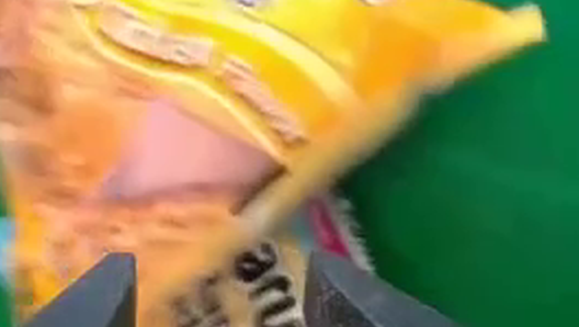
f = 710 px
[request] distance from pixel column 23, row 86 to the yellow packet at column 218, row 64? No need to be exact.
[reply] 61mm
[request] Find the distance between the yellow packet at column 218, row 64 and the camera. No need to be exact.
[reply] 156mm
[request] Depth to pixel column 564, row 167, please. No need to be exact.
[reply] 167mm
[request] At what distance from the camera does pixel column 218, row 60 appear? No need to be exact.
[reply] 156mm
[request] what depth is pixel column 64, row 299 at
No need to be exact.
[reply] 84mm
